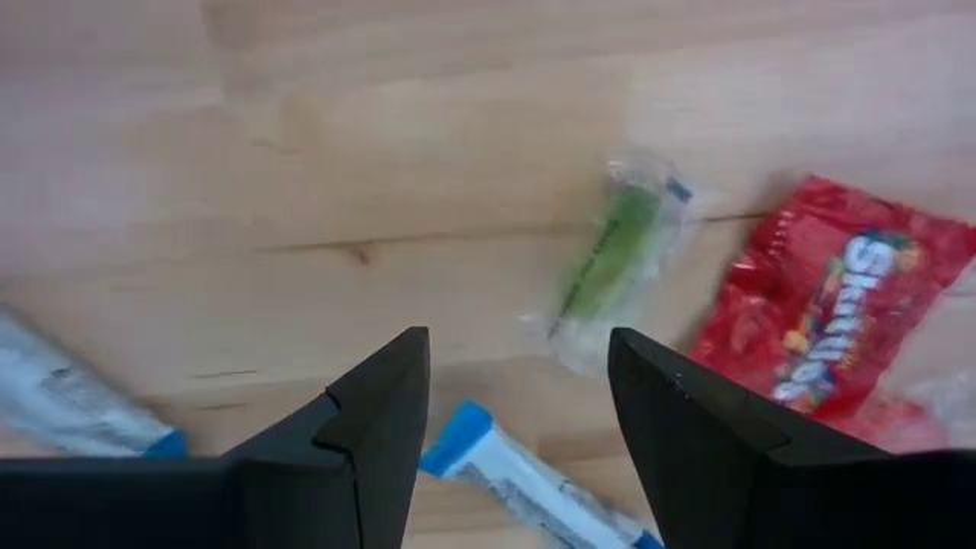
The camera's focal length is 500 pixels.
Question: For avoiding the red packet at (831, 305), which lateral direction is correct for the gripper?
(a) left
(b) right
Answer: a

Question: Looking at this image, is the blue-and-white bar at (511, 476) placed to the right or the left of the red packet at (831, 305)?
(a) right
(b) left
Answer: b

